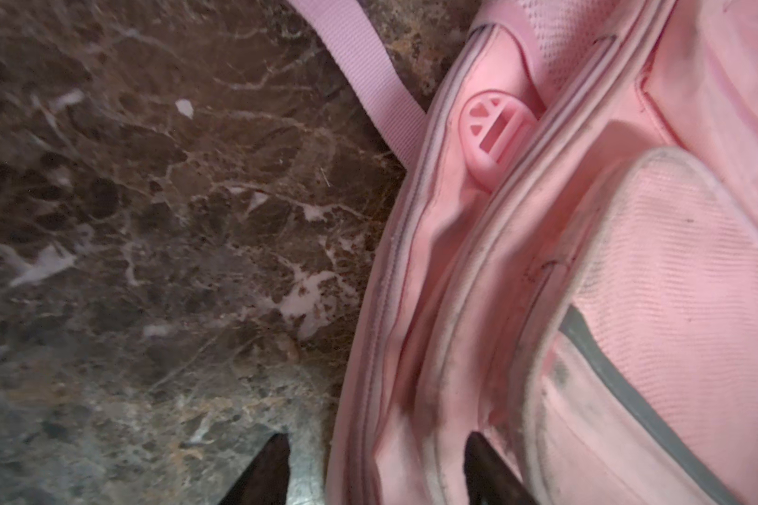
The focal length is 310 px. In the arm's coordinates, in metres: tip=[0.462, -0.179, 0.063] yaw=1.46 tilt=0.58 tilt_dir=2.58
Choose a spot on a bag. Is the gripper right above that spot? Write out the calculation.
Bag: pixel (689, 420)
Spot straight below the gripper: (342, 398)
Offset right in the image ≈ 0.148 m
Offset up in the image ≈ -0.010 m
Image right, in the arm's axes = (cos(yaw), sin(yaw)) = (cos(1.46), sin(1.46)) = (0.111, 0.994)
Image up, in the arm's axes = (-sin(yaw), cos(yaw)) = (-0.994, 0.111)
Move = offset right · image right + offset up · image up = 0.148 · (0.111, 0.994) + (-0.010) · (-0.994, 0.111) = (0.026, 0.146) m
Goal = tip + move = (0.462, -0.179) + (0.026, 0.146) = (0.488, -0.033) m
Length of the move = √(0.026² + 0.146²) = 0.148 m
Lined up (within 0.02 m)? 0.148 ≥ 0.02, so no
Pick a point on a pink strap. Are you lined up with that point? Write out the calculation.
Pink strap: pixel (372, 82)
Spot straight below the gripper: (342, 398)
Offset right in the image ≈ 0.011 m
Offset up in the image ≈ 0.129 m
Image right, in the arm's axes = (cos(yaw), sin(yaw)) = (cos(1.46), sin(1.46)) = (0.111, 0.994)
Image up, in the arm's axes = (-sin(yaw), cos(yaw)) = (-0.994, 0.111)
Move = offset right · image right + offset up · image up = 0.011 · (0.111, 0.994) + 0.129 · (-0.994, 0.111) = (-0.127, 0.025) m
Goal = tip + move = (0.462, -0.179) + (-0.127, 0.025) = (0.335, -0.154) m
Length of the move = √((-0.127)² + 0.025²) = 0.129 m
Lined up (within 0.02 m)? 0.129 ≥ 0.02, so no
